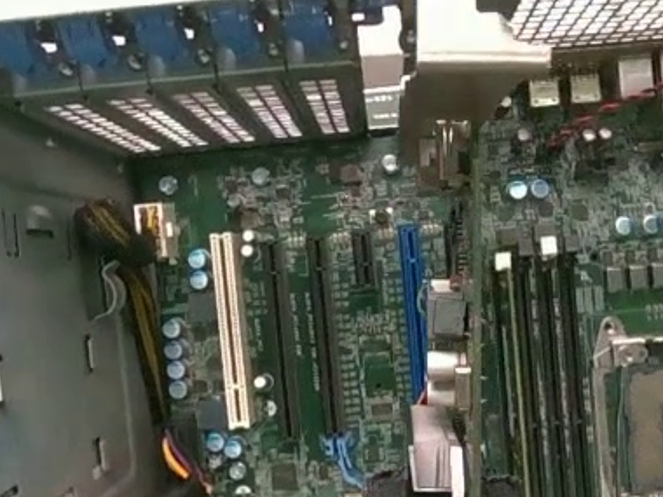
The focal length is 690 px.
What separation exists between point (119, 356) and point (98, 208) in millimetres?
67

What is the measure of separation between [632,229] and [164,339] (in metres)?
0.217

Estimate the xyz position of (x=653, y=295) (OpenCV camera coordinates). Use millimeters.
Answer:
(146, 21, 299)

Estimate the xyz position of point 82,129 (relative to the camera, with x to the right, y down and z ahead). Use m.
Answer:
(-0.088, -0.042, 0.257)

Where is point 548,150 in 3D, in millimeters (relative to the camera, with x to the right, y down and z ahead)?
(95, -43, 296)

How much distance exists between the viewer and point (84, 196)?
10.77 inches

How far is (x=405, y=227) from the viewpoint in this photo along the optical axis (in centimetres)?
30.4

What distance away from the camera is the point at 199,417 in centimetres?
31.1

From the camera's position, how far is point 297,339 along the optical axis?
31.1cm

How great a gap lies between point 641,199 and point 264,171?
171 mm

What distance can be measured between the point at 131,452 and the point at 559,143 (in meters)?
0.223

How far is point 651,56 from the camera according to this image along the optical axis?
27.8 centimetres

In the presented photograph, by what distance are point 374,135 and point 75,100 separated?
0.429 feet

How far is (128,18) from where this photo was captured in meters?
0.201

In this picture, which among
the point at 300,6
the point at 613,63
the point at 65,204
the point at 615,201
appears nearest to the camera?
the point at 300,6

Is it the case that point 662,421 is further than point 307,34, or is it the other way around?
point 662,421

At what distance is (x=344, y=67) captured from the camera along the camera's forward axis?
21.3 centimetres

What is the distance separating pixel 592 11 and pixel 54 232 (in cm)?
19.8

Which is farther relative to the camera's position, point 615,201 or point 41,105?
point 615,201

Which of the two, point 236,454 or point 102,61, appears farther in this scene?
point 236,454

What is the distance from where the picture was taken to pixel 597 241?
0.992ft

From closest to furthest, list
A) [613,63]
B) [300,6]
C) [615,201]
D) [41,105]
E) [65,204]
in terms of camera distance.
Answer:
1. [300,6]
2. [41,105]
3. [65,204]
4. [613,63]
5. [615,201]

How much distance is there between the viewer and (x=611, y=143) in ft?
0.993
